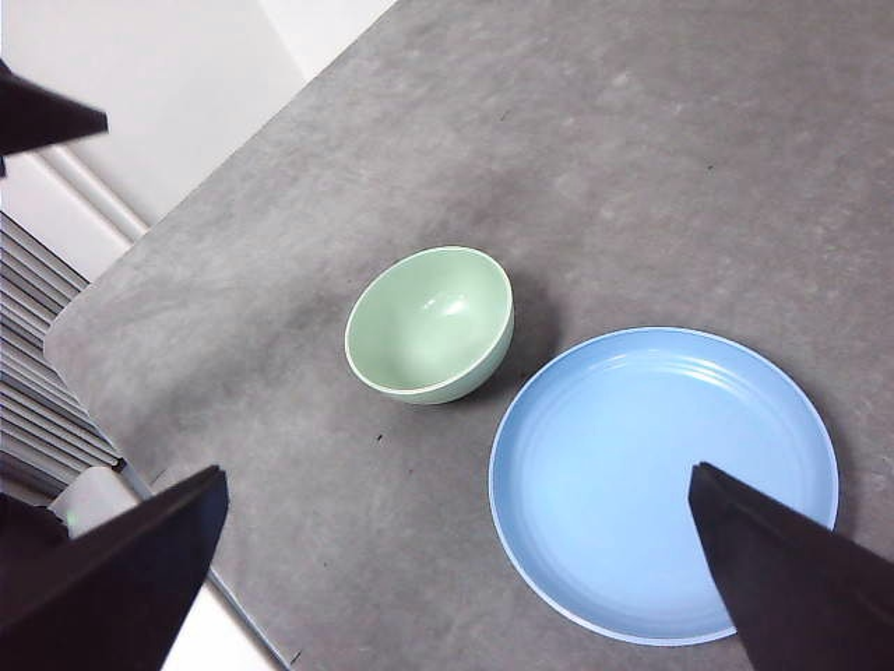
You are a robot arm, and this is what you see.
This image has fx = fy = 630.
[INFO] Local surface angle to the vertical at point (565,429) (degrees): 85 degrees
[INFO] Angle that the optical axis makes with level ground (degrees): 49 degrees
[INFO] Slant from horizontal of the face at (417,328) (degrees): 16 degrees
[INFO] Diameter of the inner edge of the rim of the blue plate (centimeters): 19 cm
